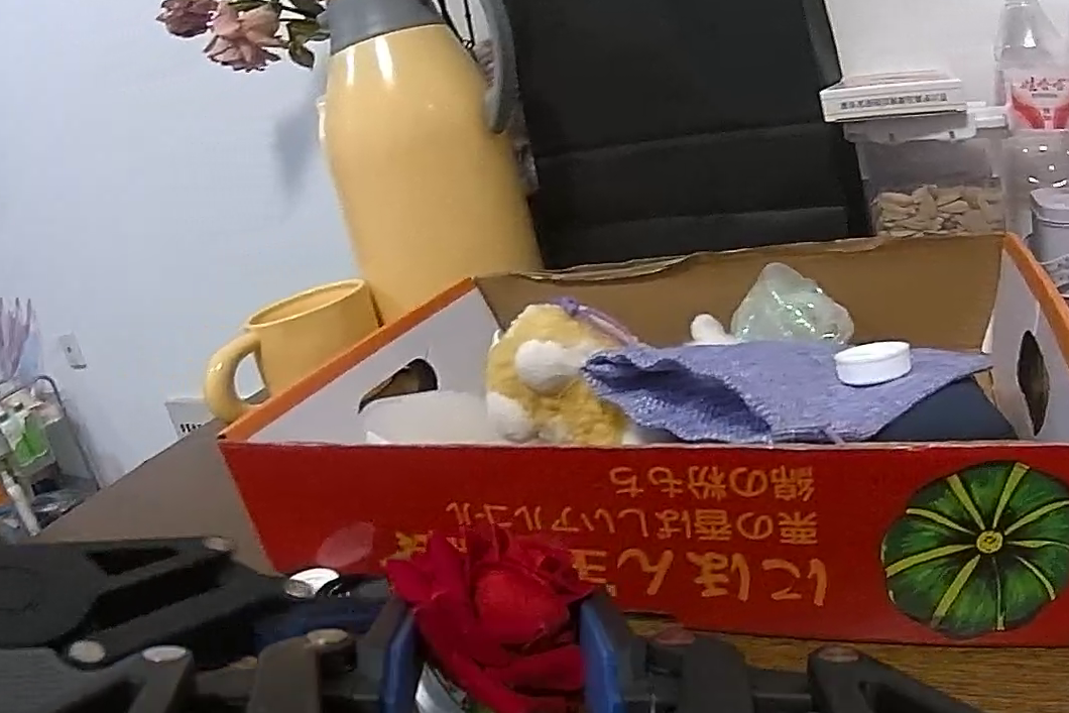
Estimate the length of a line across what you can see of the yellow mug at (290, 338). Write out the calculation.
True span ≈ 14.0 cm
Edges: (202, 392), (370, 290)
Apparent span = √((370 − 202)² + (392 − 290)²) = 197 px
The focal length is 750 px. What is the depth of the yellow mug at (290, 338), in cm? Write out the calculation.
Distance from the camera = focal length × true span ÷ apparent span = 750 × 14.0 ÷ 197 = 53.3 cm
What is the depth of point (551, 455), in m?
0.220
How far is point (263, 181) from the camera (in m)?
0.952
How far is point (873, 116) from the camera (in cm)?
40.5
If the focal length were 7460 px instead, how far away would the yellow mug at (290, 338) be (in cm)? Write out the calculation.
Distance from the camera = focal length × true span ÷ apparent span = 7460 × 14.0 ÷ 197 = 530.2 cm
